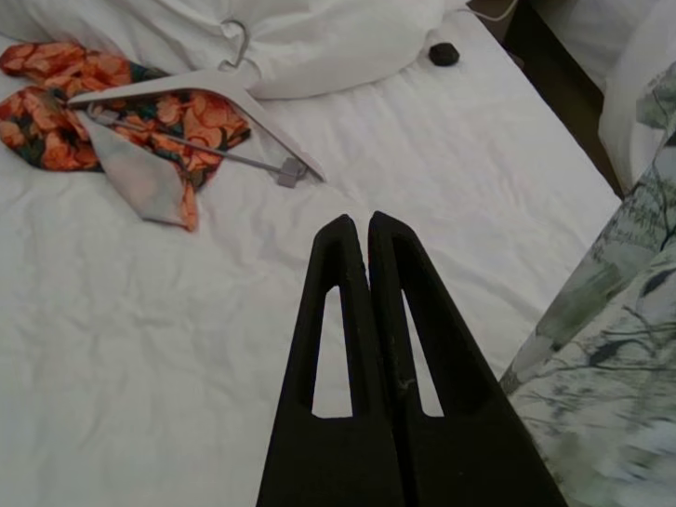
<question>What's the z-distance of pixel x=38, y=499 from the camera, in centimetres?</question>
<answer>Roughly 61.2 centimetres from the viewpoint.</answer>
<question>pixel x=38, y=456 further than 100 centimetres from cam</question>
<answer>no</answer>
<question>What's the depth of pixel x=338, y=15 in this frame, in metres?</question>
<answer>Pixel x=338, y=15 sits about 1.030 metres away.</answer>
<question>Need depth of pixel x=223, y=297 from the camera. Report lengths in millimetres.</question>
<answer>813 millimetres or so.</answer>
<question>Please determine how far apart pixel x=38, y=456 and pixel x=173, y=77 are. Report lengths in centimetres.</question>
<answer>63.3 centimetres or so.</answer>
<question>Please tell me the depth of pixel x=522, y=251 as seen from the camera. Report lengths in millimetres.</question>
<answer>Roughly 941 millimetres from the viewpoint.</answer>
